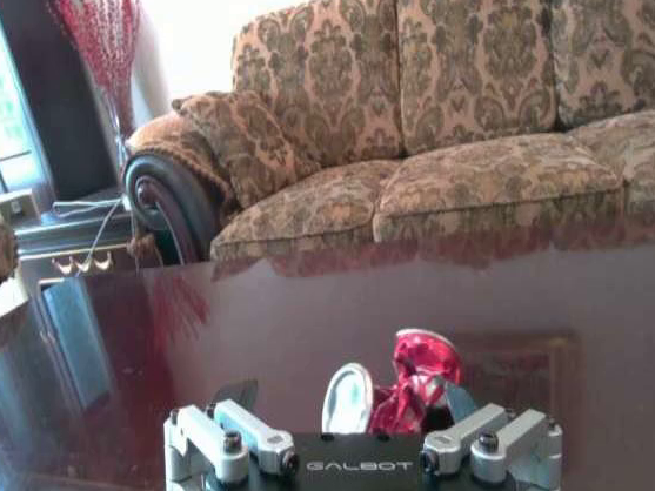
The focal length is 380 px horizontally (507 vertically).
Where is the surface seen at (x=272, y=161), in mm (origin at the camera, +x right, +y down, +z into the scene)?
(-196, -223, 1368)

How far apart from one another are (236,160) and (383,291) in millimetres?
929

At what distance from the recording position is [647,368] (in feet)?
0.950

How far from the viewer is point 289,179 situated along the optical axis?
1410 mm

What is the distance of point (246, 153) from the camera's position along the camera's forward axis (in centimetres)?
131.3

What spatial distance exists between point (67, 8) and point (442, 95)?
73.60 inches

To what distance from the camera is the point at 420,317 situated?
1.375 ft

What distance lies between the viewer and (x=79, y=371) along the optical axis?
18.74 inches

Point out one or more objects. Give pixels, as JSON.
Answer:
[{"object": "red-and-white scrap", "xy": [403, 382]}]

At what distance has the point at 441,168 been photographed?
43.75 inches

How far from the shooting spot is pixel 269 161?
4.474 feet

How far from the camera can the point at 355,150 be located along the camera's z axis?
1548mm

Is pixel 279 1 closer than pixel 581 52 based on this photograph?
No

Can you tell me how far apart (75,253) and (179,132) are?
0.671 meters

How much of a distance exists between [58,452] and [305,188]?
987 mm

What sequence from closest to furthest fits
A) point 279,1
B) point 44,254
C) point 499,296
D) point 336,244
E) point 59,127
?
1. point 499,296
2. point 336,244
3. point 44,254
4. point 279,1
5. point 59,127

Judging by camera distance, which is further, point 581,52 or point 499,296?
point 581,52

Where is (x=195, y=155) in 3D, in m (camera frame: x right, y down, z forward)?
(-0.434, -0.222, 1.270)
